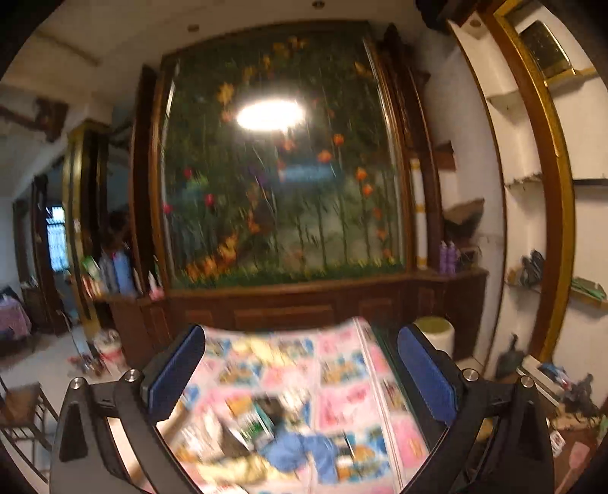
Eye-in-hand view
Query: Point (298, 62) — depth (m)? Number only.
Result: 1.33
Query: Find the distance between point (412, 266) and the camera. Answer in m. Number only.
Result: 1.51
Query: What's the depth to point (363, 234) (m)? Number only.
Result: 1.55
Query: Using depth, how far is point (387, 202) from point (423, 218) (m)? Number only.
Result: 0.30
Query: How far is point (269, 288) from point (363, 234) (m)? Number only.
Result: 0.73
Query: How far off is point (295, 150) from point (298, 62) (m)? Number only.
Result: 0.78
